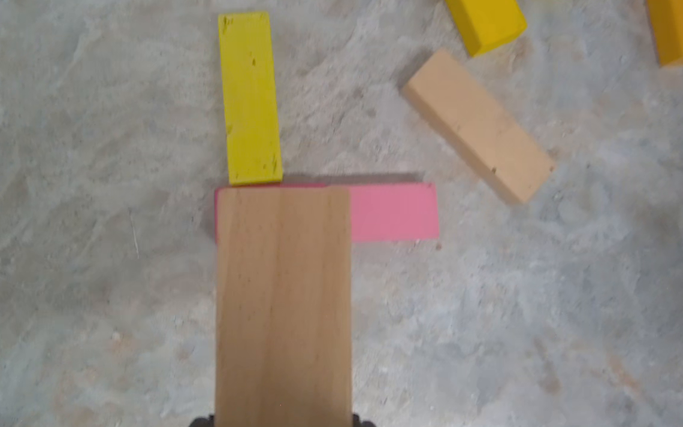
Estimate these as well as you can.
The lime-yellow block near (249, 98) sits twenty-one centimetres from the camera.
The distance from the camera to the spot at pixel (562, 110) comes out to twenty-six centimetres.
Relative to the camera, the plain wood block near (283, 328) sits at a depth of eight centimetres.
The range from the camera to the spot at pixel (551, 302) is twenty-four centimetres.
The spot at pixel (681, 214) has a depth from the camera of twenty-six centimetres.
